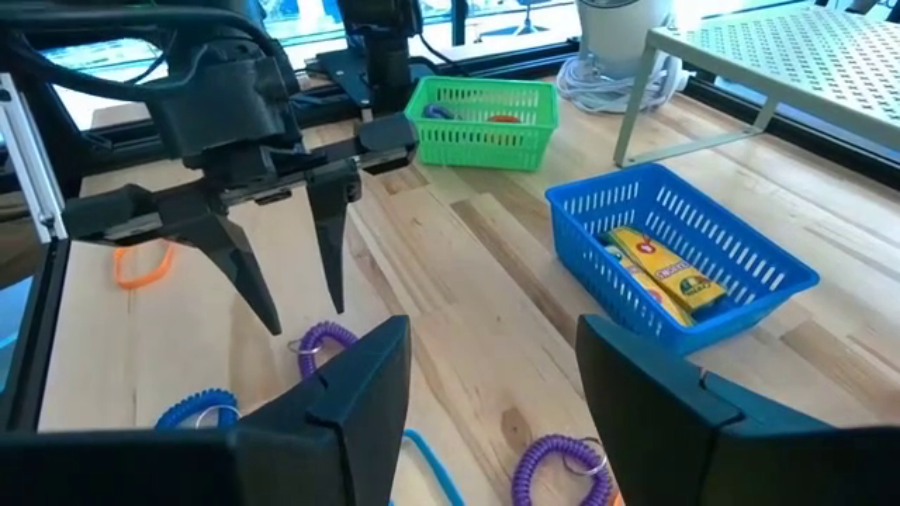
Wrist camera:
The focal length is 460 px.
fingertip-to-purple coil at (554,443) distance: 6.8 inches
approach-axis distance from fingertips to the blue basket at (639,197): 11.2 inches
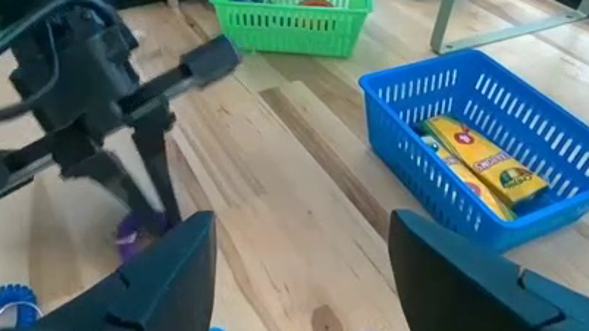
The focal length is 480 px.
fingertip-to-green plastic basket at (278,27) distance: 14.7 inches
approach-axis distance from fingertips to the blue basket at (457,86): 11.2 inches
